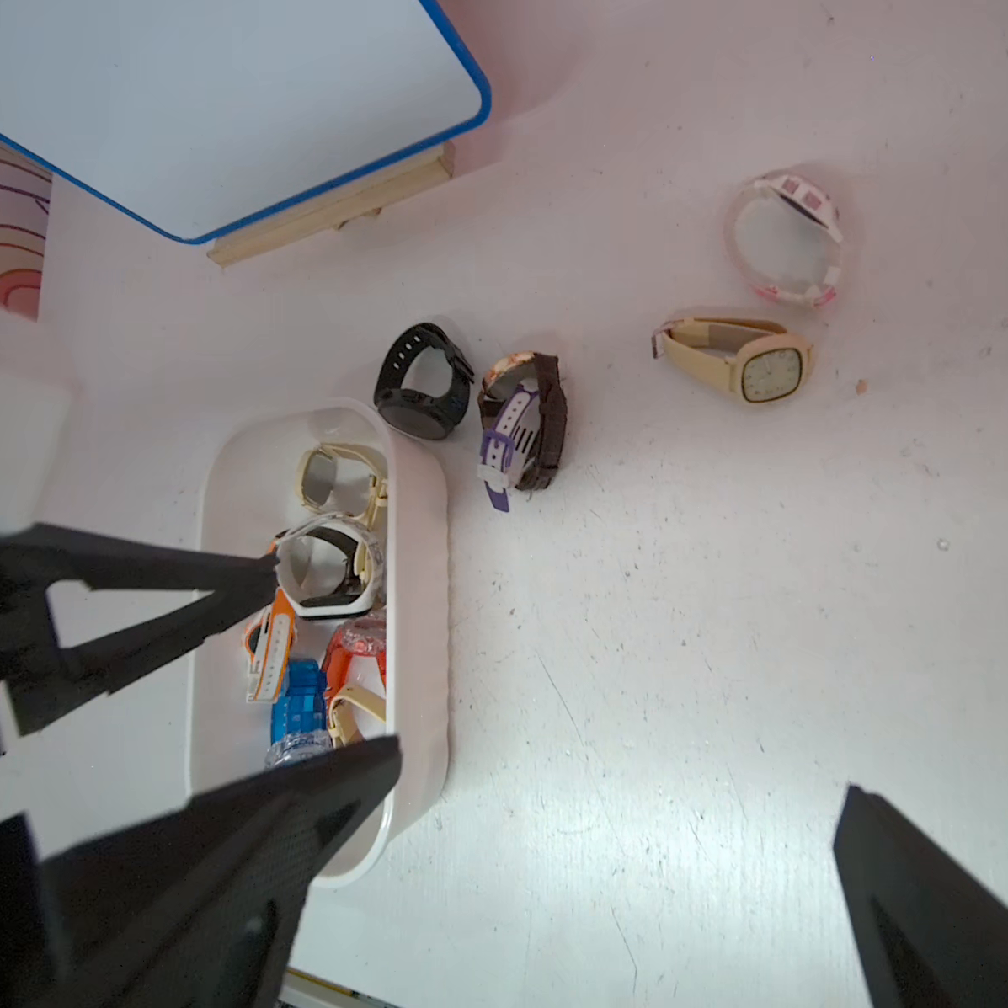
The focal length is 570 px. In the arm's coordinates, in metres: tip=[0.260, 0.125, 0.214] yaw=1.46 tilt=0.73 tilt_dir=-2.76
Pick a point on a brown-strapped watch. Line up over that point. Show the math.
Brown-strapped watch: at (534, 366)
Going straight down, the gripper lands at: (753, 682)
Error right in the image: about -0.106 m
Error up in the image: about 0.155 m
Image right, in the arm's axes = (cos(yaw), sin(yaw)) = (cos(1.46), sin(1.46)) = (0.111, 0.994)
Image up, in the arm's axes = (-sin(yaw), cos(yaw)) = (-0.994, 0.111)
Move = error right * image right + error up * image up = -0.106 * (0.111, 0.994) + 0.155 * (-0.994, 0.111) = (-0.166, -0.088) m
New position = tip + move = (0.260, 0.125) + (-0.166, -0.088) = (0.094, 0.037) m
Length of the move = sqrt((-0.166)^2 + (-0.088)^2) = 0.188 m
Lined up before the move (within 0.02 m)? 0.188 >= 0.02, so no
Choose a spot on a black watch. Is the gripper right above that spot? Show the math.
Black watch: at (427, 415)
Going straight down, the gripper lands at: (753, 682)
Error right in the image: about -0.181 m
Error up in the image: about 0.139 m
Image right, in the arm's axes = (cos(yaw), sin(yaw)) = (cos(1.46), sin(1.46)) = (0.111, 0.994)
Image up, in the arm's axes = (-sin(yaw), cos(yaw)) = (-0.994, 0.111)
Move = error right * image right + error up * image up = -0.181 * (0.111, 0.994) + 0.139 * (-0.994, 0.111) = (-0.158, -0.164) m
New position = tip + move = (0.260, 0.125) + (-0.158, -0.164) = (0.102, -0.039) m
Length of the move = sqrt((-0.158)^2 + (-0.164)^2) = 0.228 m
Lined up (within 0.02 m)? 0.228 >= 0.02, so no
